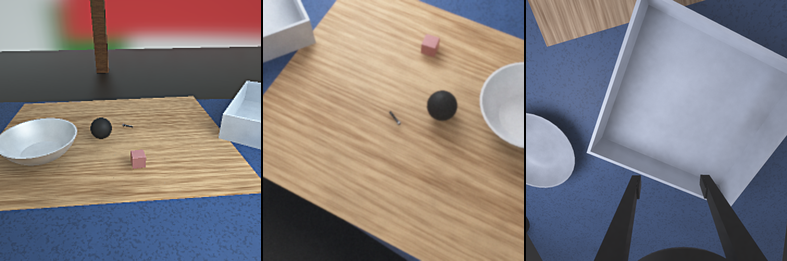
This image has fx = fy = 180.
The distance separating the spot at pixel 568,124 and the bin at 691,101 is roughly 7.9 inches.
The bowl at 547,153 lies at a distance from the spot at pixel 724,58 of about 12.7 inches.
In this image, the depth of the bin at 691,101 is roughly 10.7 inches.
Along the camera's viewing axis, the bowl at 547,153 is 12.5 inches out.
